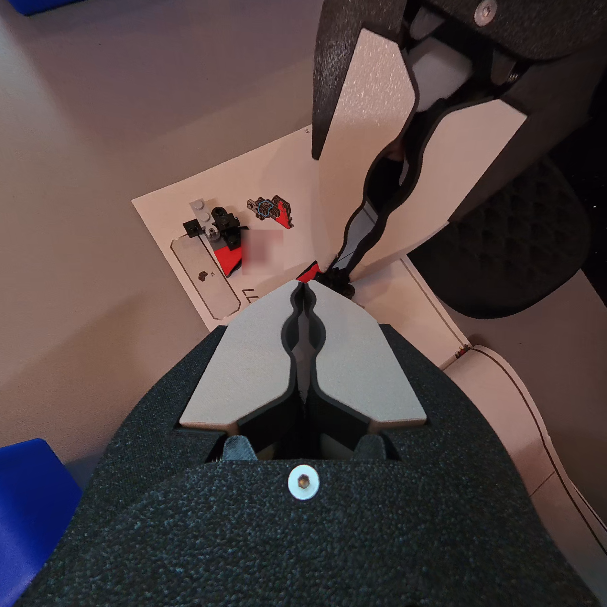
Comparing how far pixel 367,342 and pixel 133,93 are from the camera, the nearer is pixel 367,342.
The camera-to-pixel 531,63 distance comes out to 8 centimetres.
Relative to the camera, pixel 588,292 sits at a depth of 18 centimetres.
